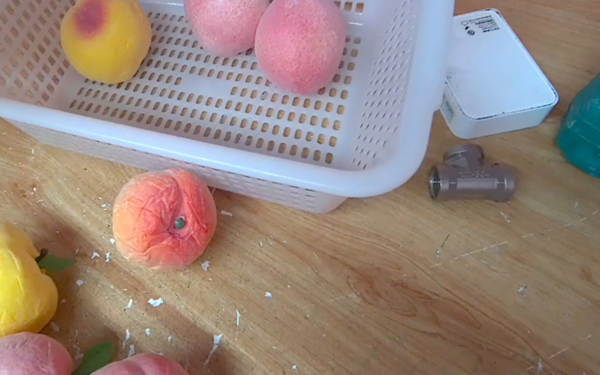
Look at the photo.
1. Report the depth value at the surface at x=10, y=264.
Approximately 23.5cm.
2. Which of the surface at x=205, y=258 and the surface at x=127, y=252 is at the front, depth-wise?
The surface at x=127, y=252.
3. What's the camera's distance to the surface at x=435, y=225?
Approximately 33.9cm.
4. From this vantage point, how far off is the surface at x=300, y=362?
Approximately 28.6cm.
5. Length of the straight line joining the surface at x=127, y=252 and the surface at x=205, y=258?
Approximately 6.6cm.
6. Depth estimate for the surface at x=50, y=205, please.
Approximately 33.0cm.
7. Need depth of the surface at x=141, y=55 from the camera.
Approximately 36.8cm.
